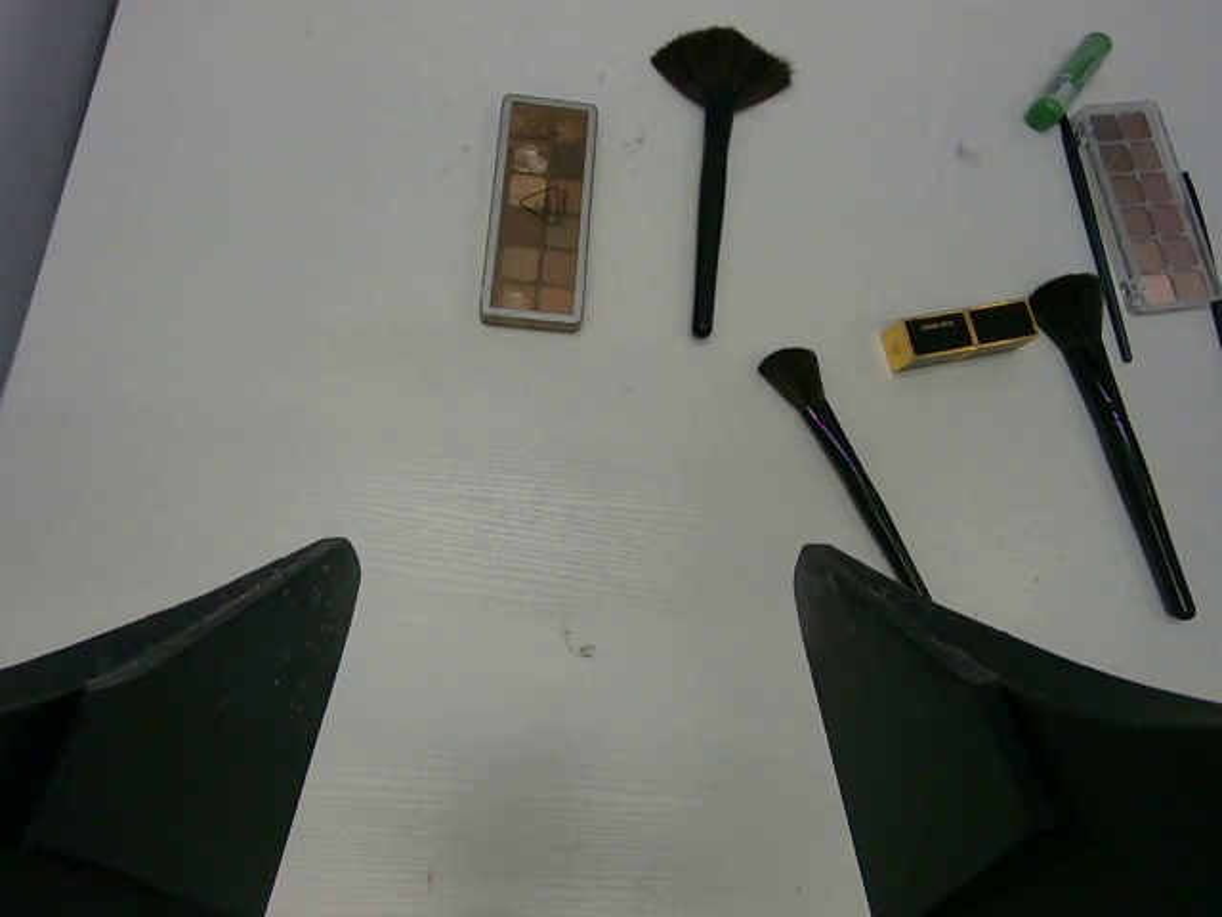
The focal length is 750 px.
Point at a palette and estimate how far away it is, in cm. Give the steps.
Location: (545, 142)
Endpoints: (494, 208), (587, 218)
Size in pixels = √((587 - 494)² + (218 - 208)²) = 94 px
Physical size ≈ 4.8 cm
Distance from the camera = focal length · physical size / size in pixels = 750 · 4.8 / 94 = 38.3 cm
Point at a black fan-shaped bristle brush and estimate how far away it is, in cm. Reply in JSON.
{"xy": [718, 67], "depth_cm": 41.5}
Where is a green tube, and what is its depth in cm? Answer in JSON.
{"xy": [1093, 48], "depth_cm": 43.1}
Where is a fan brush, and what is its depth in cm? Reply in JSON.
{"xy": [791, 371], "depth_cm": 37.7}
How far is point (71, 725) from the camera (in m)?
0.069
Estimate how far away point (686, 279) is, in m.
0.390
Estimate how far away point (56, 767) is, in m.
0.068
